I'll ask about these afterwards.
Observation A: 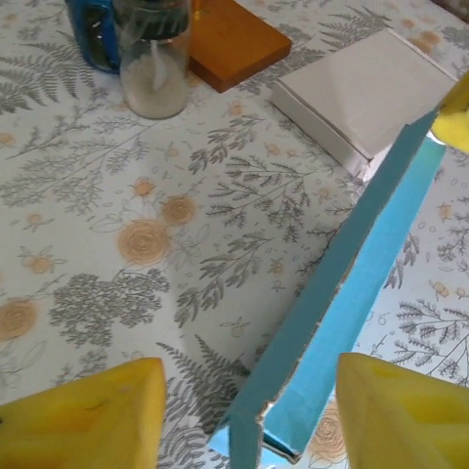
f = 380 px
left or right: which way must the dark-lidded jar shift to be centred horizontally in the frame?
right

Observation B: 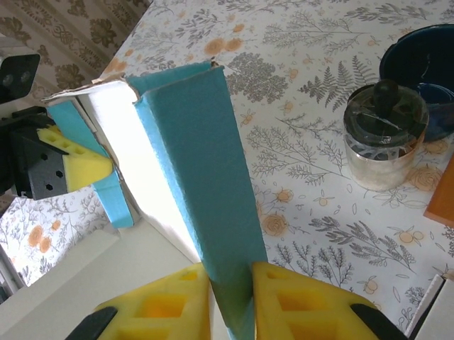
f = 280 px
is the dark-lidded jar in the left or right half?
right

